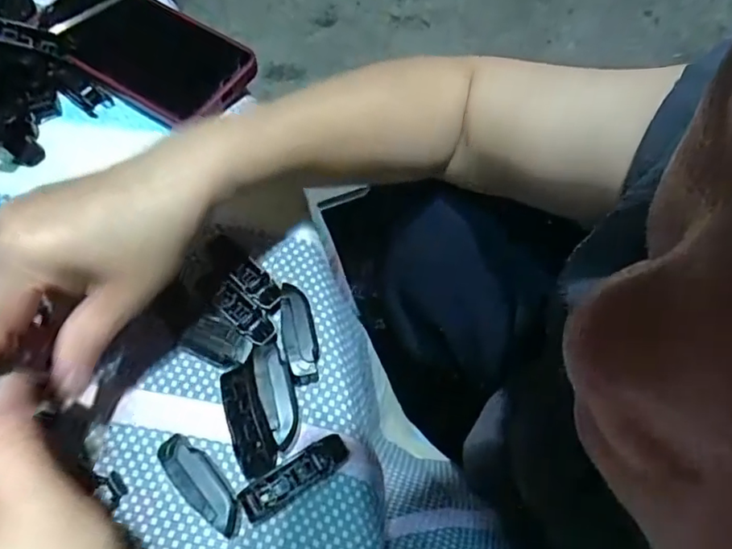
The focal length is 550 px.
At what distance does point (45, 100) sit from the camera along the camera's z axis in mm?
372

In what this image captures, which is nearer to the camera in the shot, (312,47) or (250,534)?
(250,534)

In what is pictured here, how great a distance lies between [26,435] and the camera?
0.673 feet

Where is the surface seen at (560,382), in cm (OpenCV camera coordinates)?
(14.6, 8.1, 40.4)

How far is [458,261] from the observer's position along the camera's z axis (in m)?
0.420

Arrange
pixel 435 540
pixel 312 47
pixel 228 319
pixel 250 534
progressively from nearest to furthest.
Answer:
pixel 250 534 → pixel 228 319 → pixel 435 540 → pixel 312 47

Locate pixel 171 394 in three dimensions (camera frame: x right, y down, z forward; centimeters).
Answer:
(-10.5, 6.5, 30.6)

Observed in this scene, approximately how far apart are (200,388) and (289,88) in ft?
4.142

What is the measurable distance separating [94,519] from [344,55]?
4.903 ft

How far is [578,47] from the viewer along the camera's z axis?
59.31 inches

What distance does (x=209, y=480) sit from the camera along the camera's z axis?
0.279 meters

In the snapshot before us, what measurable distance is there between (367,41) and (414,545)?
145.0cm

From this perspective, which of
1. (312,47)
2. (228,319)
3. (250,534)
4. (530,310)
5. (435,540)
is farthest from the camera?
(312,47)

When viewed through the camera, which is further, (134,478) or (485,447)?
(485,447)

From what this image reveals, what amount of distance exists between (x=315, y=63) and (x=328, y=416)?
4.679 ft

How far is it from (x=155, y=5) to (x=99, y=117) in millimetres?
93

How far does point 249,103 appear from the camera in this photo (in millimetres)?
387

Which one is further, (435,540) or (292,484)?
(435,540)

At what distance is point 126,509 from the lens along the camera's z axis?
28.3 cm

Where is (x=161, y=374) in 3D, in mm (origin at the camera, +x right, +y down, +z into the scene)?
(-112, 55, 311)

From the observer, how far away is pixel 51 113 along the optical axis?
14.92 inches

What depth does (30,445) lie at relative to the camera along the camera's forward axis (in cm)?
20.4

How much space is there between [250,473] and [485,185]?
22.1 centimetres
